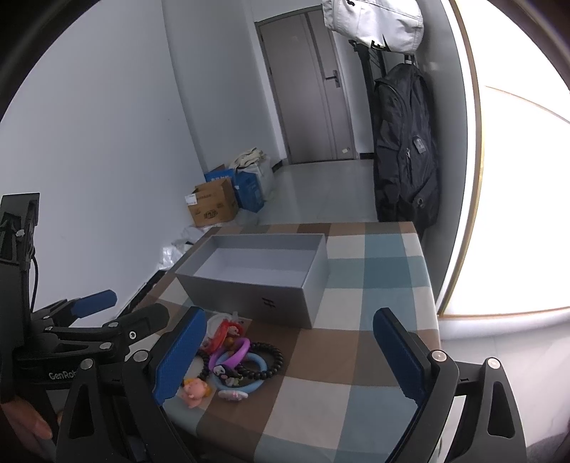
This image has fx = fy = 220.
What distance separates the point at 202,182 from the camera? 54.2 inches
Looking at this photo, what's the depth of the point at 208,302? 10.7 inches
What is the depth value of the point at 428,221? 19.2 inches
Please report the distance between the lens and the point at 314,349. 8.2 inches
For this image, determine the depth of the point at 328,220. 50.4 inches
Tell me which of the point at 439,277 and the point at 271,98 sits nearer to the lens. the point at 439,277
